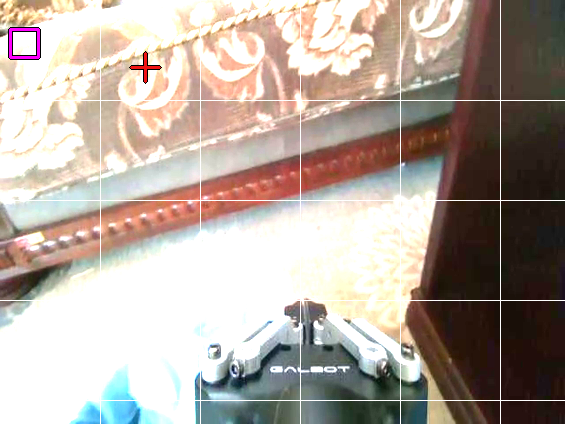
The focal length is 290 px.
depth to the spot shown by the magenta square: 0.529 metres
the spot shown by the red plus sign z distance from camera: 0.541 metres
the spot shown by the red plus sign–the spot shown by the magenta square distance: 0.218 metres
